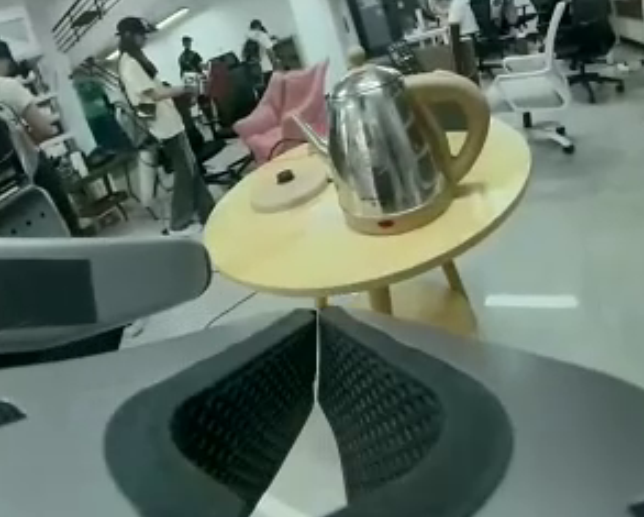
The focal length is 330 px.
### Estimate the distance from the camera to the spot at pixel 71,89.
Maybe 2.78 meters.

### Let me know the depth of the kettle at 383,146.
Its depth is about 0.36 meters.

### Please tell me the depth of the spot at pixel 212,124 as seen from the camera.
The depth is 3.05 meters.

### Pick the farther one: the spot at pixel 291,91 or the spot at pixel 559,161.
The spot at pixel 291,91, I'd say.

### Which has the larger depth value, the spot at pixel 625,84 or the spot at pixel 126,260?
The spot at pixel 625,84 sits farther back.

